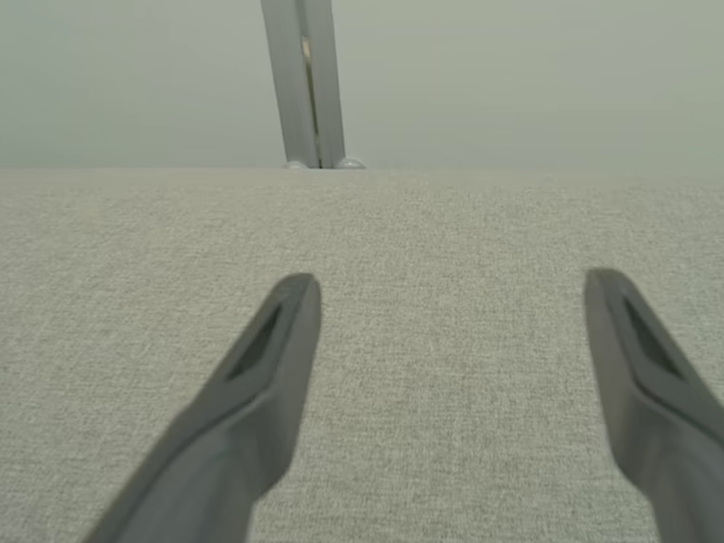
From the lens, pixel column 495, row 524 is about 23 centimeters away.
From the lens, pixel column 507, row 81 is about 74 centimeters away.
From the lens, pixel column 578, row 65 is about 71 centimeters away.
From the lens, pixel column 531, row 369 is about 28 centimeters away.
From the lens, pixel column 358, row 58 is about 75 centimeters away.
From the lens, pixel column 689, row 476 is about 7 centimeters away.
